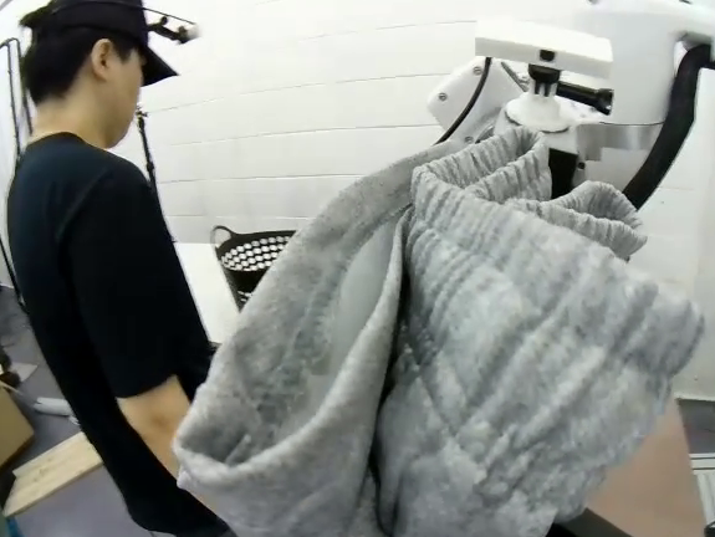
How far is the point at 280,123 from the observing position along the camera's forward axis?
5.910ft

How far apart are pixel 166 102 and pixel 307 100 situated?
2.452 ft

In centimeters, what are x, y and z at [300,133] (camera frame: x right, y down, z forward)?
(-23.5, -55.7, 179.2)

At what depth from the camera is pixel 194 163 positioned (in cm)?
200.9

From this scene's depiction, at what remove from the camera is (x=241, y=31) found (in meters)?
1.677

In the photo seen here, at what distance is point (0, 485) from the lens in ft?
4.915

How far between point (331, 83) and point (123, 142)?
1207 millimetres

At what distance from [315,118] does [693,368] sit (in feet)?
6.518

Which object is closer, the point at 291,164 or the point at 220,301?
the point at 220,301

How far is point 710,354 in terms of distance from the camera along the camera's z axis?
153.6cm

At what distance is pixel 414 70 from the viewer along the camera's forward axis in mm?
1554

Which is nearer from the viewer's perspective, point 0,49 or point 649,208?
point 649,208

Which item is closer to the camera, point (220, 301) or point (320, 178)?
point (220, 301)

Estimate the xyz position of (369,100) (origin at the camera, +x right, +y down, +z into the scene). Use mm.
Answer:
(48, -648, 1650)

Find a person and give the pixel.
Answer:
(96, 290)

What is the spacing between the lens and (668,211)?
141.1 cm

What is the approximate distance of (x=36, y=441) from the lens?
69.59 inches

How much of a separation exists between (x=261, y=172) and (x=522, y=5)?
1.269m
